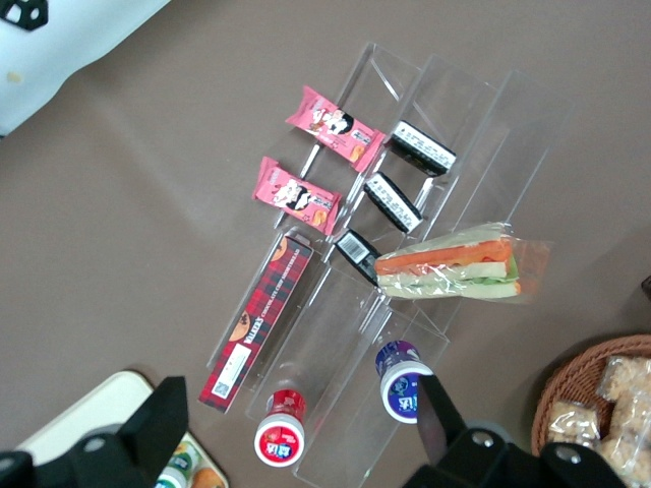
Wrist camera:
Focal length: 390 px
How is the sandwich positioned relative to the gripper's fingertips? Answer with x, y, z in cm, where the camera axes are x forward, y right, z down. (20.8, 12.3, -3.0)
